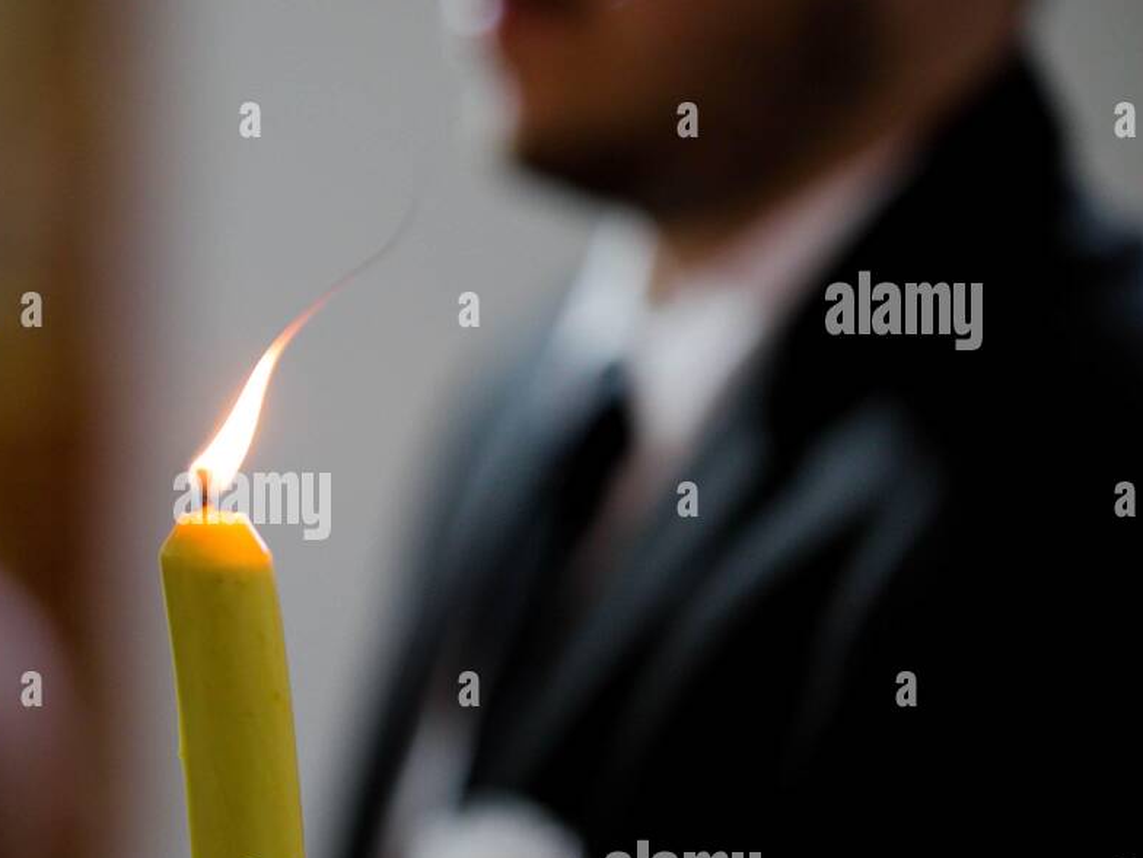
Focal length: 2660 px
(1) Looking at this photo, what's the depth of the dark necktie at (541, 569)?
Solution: Roughly 106.7 cm.
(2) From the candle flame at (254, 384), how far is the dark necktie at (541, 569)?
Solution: It's about 51.7 cm.
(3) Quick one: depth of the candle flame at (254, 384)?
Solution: Depth: 56.4 cm.
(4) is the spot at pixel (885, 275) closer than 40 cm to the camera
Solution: No.
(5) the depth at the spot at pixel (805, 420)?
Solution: About 95.1 cm from the camera.
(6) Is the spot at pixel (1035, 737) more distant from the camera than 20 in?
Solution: Yes.
